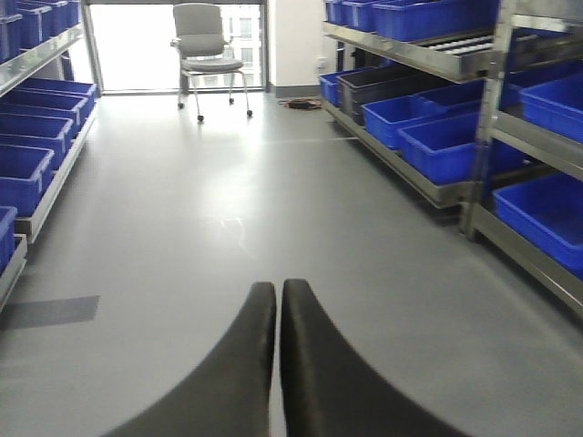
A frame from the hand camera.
Can you tell me whether pixel (x=76, y=120) or the office chair at pixel (x=202, y=40) is closer to the camera?
pixel (x=76, y=120)
distance camera pixel (x=404, y=118)
Give it in meters.
2.75
From where this photo was taken, how far away is pixel (x=60, y=14), in meters?
2.44
Distance from the office chair at pixel (x=202, y=40) to pixel (x=488, y=183), in meters?
2.86
Find which of pixel (x=120, y=230) and pixel (x=540, y=413) lies farther from the camera.
pixel (x=120, y=230)
